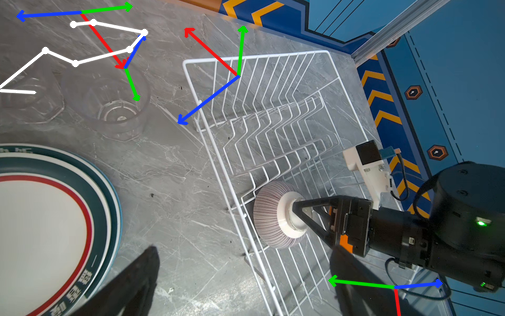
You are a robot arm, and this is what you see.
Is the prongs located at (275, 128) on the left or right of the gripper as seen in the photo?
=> Right
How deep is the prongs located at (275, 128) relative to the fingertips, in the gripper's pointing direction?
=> 0.340 m
